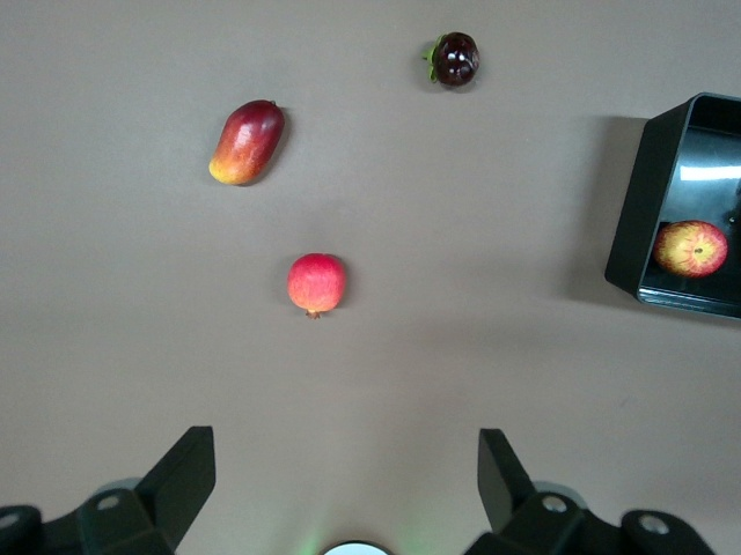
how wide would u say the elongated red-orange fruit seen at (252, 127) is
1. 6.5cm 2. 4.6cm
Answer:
1
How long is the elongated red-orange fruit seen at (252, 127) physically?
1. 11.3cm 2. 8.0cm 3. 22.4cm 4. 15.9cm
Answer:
1
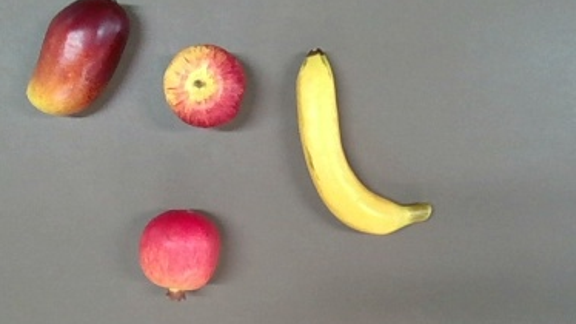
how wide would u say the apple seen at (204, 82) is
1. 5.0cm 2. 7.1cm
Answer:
2
